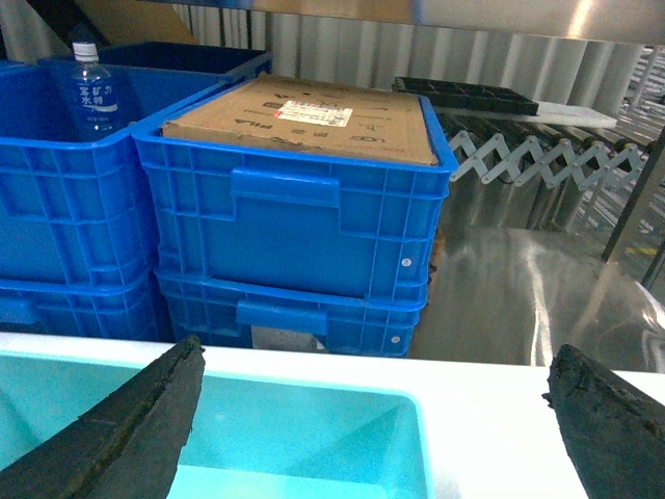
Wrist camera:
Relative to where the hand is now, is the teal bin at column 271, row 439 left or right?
Left.

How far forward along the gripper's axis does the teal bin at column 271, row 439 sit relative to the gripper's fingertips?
About 12.4 cm.

